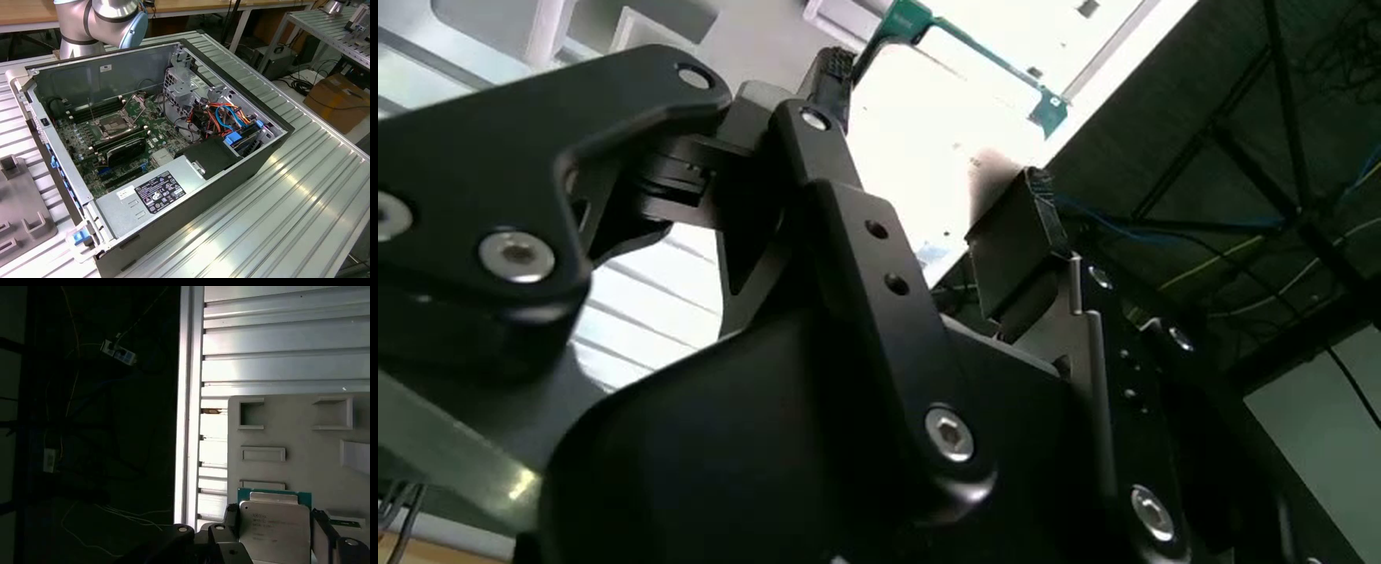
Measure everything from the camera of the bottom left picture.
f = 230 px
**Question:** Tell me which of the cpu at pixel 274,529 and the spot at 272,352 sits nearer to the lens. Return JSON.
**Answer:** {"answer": "cpu at pixel 274,529"}

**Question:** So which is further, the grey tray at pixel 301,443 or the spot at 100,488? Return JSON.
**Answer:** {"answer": "spot at 100,488"}

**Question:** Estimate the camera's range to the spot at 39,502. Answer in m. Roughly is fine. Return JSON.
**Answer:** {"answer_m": 1.4}

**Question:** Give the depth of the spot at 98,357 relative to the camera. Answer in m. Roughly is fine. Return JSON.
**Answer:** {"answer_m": 1.3}

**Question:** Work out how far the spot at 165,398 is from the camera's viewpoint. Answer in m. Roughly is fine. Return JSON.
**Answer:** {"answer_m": 1.2}

